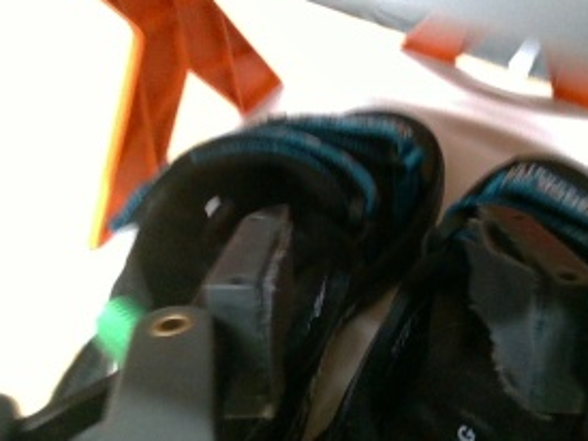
How far does point (x=580, y=133) lie from the point of view of this shot? (Unit: cm) Answer: 25.5 centimetres
Of point (x=204, y=28) and point (x=296, y=84), which one is farther from the camera? Answer: point (x=296, y=84)
distance point (x=52, y=275) and point (x=236, y=1)
(Unit: cm) Answer: 26.8 centimetres
how far away is point (x=580, y=133) from point (x=396, y=52)
(Unit: cm) Answer: 12.9 centimetres
what is distance of point (x=52, y=275) to the camera
(Unit: cm) Answer: 21.1 centimetres
